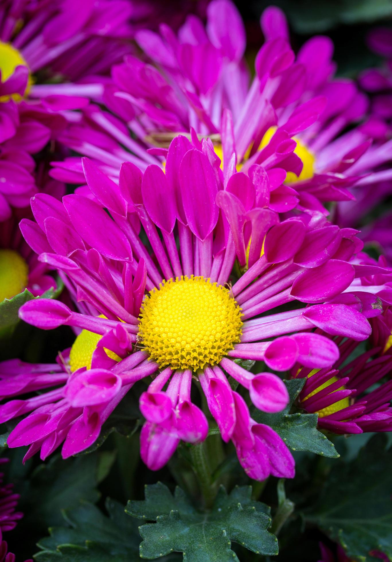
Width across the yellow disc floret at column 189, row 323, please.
roughly 2.1 centimetres

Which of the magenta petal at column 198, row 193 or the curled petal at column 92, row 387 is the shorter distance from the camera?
the curled petal

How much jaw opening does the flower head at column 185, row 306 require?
roughly 6.6 centimetres

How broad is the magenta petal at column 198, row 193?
roughly 0.7 centimetres

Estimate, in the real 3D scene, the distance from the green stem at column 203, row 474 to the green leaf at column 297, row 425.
roughly 2.7 centimetres

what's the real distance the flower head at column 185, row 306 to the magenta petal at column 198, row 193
roughly 2.4 centimetres

